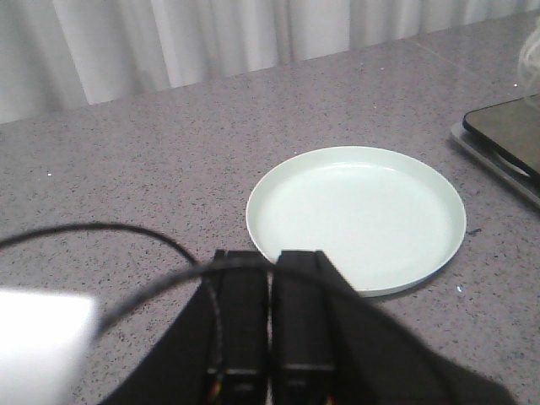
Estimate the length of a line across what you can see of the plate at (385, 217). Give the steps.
Actual span ≈ 18.0 cm
Edges: (260, 179), (456, 251)
Apparent span = sqrt((456 - 260)^2 + (251 - 179)^2) = 209 px
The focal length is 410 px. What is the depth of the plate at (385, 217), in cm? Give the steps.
Distance from the camera = focal length * actual span / apparent span = 410 * 18.0 / 209 = 35.3 cm
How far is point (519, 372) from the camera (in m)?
0.251
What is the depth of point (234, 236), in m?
0.370
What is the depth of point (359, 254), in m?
0.334
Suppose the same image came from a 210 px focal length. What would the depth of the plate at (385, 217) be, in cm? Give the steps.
Distance from the camera = focal length * actual span / apparent span = 210 * 18.0 / 209 = 18.1 cm
